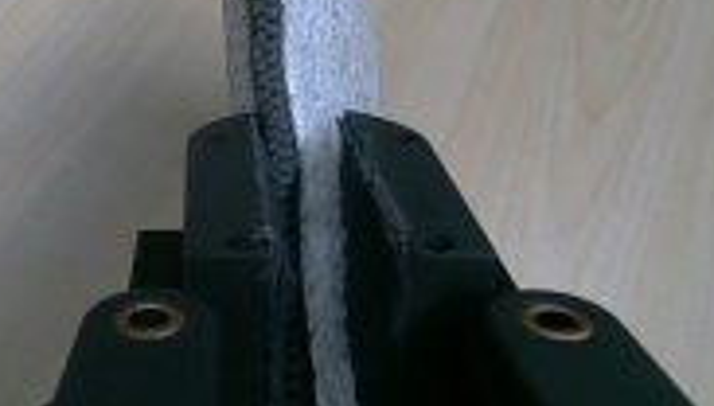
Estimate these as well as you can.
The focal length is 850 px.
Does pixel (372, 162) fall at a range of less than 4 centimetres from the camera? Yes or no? No
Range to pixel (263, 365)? 8.1 centimetres
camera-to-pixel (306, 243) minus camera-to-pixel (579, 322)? 2.3 centimetres
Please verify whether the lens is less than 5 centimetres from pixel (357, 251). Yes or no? No
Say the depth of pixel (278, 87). 10.9 centimetres
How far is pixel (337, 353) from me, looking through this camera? 9.5 centimetres
